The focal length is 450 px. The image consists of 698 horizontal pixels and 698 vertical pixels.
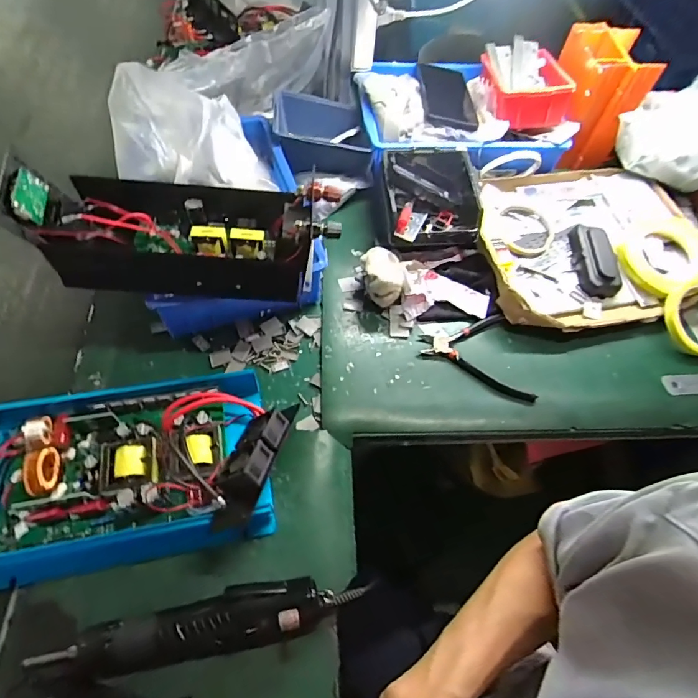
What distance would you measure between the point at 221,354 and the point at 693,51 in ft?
2.60

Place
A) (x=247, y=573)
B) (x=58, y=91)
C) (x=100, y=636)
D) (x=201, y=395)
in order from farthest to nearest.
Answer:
(x=58, y=91)
(x=201, y=395)
(x=247, y=573)
(x=100, y=636)

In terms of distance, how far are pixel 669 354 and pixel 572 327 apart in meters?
0.12

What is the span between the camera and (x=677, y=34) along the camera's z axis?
71.7 cm

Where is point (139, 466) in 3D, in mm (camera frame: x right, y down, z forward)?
(-195, 110, 422)

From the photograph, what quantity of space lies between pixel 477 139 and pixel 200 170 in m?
0.37

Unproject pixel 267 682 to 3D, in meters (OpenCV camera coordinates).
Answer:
(-0.069, 0.283, 0.385)

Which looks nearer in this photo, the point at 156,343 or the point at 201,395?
the point at 201,395

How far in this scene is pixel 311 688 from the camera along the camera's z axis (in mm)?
385

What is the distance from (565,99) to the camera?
0.58 metres

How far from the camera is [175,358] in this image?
1.744 feet

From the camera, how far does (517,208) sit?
0.62 metres

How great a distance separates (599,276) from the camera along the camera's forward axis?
0.56 meters

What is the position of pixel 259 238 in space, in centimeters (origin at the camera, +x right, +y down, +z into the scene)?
(-9.4, -11.6, 47.5)

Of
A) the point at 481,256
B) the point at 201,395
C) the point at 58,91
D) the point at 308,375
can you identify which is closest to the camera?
the point at 201,395

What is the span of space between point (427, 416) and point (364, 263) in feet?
0.65

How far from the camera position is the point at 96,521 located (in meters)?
0.42

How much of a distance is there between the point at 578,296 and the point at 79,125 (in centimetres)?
77.7

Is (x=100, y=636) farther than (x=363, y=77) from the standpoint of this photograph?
No

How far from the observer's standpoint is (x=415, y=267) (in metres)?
0.59

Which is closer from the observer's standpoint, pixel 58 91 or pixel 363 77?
pixel 363 77

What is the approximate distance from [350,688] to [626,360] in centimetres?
51.7

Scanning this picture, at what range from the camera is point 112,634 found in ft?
1.21
